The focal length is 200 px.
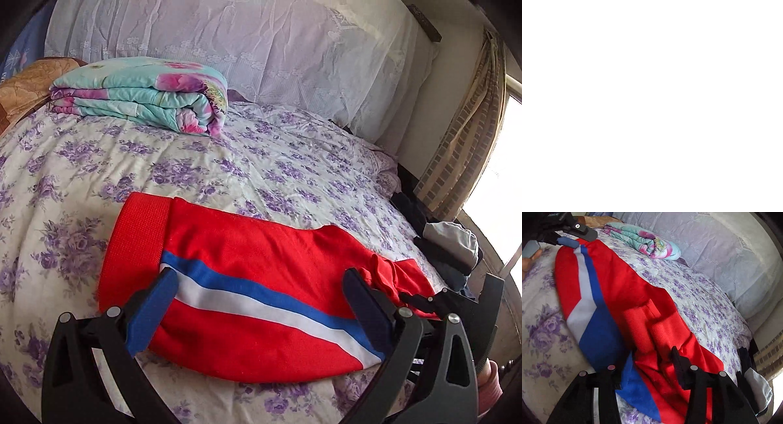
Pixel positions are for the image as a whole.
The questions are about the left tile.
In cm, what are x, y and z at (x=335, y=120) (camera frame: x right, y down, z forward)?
(36.2, -44.0, 82.5)

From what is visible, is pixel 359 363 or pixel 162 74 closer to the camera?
pixel 359 363

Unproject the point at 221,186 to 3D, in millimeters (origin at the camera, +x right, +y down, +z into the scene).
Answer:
(-49, -36, 257)

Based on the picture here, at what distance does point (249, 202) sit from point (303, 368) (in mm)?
210

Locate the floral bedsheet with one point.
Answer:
(82,169)

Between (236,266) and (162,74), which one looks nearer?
(236,266)

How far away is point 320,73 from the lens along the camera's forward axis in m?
0.659

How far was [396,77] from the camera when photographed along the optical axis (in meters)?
0.685

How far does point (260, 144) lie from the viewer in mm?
531

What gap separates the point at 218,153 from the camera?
323mm

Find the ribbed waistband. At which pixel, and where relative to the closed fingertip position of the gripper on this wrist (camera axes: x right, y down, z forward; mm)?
(140,235), offset (-76, -21, -18)

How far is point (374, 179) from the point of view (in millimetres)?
844

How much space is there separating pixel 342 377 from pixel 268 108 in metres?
0.798

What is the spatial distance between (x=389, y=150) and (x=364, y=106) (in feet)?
1.208

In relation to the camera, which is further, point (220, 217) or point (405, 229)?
point (405, 229)

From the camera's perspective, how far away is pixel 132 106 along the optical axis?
0.296 metres

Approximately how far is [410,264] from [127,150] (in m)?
0.502

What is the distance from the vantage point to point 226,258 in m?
0.147

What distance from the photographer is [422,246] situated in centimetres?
47.9
